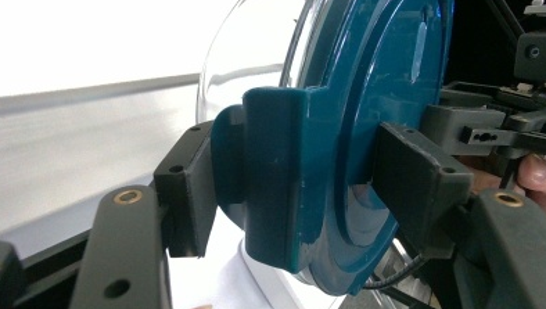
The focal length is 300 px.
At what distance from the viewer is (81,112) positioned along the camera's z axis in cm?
31.2

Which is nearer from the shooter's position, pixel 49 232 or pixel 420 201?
pixel 420 201

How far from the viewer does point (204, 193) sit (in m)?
0.089

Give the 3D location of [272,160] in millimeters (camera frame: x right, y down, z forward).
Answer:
(0, 2, 87)

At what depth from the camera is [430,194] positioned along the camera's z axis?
79 mm

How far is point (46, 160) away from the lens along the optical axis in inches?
10.85

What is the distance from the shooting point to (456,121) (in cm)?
14.9

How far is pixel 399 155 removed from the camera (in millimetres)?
96

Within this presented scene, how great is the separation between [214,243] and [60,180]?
17.1 cm

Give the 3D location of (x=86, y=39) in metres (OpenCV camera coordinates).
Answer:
(-0.217, -0.134, 0.351)

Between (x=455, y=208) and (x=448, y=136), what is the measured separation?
8.8 centimetres

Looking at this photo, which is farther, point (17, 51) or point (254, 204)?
point (17, 51)

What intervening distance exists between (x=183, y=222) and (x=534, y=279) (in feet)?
0.242

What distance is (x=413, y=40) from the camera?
131 mm

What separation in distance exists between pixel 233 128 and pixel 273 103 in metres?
0.021

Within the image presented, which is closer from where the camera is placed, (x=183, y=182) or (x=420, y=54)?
(x=183, y=182)

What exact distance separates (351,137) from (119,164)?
0.287 metres

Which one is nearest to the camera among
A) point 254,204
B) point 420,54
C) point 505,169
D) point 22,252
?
point 254,204

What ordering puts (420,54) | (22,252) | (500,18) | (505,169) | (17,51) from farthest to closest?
(500,18), (17,51), (22,252), (505,169), (420,54)

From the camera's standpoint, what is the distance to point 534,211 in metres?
0.066

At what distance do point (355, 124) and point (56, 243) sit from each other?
0.289m

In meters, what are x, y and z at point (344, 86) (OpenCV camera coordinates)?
(0.022, -0.021, 0.091)

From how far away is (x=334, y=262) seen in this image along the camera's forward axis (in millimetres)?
118
